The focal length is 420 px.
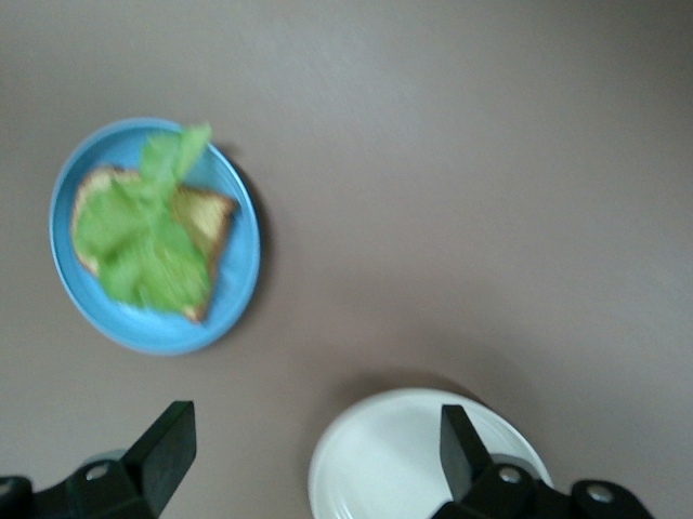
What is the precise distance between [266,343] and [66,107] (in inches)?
11.03

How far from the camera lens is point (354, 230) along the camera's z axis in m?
0.35

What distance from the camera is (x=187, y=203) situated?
0.34m

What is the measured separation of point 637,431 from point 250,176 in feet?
1.23

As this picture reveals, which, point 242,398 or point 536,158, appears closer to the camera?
point 536,158

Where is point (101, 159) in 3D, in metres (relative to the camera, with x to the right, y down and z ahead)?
(-0.216, -0.089, 0.362)

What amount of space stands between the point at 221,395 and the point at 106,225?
179 mm

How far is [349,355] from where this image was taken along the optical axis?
14.21 inches

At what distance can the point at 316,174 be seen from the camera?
0.34 metres

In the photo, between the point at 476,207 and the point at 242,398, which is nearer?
the point at 476,207

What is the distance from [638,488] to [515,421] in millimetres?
109

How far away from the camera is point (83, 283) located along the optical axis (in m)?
0.37

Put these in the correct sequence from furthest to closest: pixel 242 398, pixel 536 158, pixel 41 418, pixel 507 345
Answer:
pixel 41 418 > pixel 242 398 > pixel 507 345 > pixel 536 158

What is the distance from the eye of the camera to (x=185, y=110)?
0.36m

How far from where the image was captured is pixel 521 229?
0.33m

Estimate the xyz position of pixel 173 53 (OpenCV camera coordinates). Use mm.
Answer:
(-149, -176, 352)

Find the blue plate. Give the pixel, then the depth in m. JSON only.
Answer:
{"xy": [236, 283], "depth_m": 0.359}

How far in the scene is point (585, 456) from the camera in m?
0.34

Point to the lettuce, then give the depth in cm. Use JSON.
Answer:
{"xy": [141, 233], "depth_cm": 33.8}
